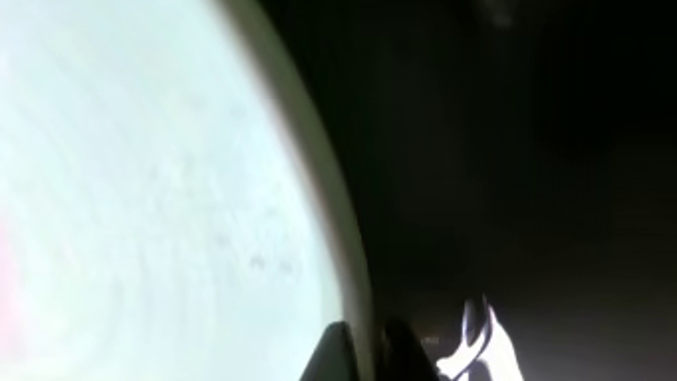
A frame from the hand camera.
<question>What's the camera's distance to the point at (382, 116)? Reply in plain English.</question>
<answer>In camera coordinates, the point at (382, 116) has a depth of 10cm.</answer>
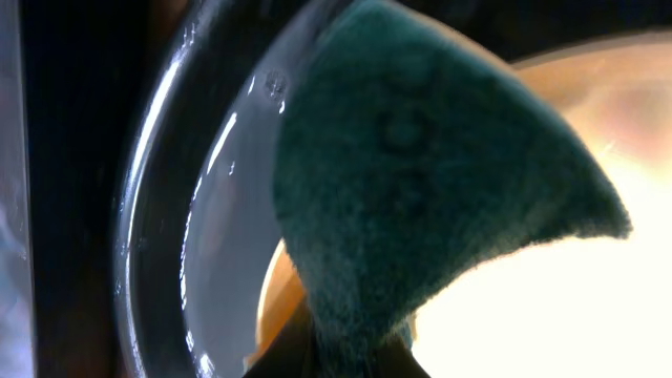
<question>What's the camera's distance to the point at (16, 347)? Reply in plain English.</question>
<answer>In camera coordinates, the point at (16, 347) has a depth of 17cm.</answer>
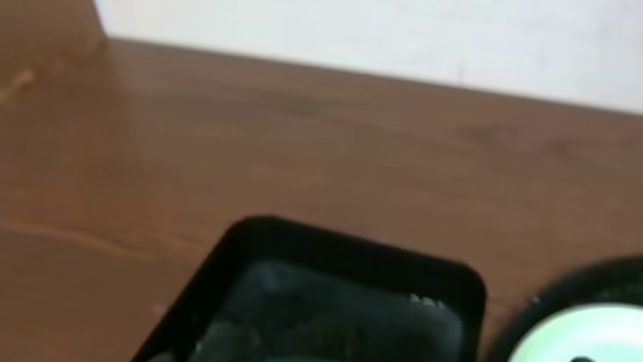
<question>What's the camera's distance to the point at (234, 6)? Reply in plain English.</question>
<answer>In camera coordinates, the point at (234, 6) has a depth of 64cm.</answer>
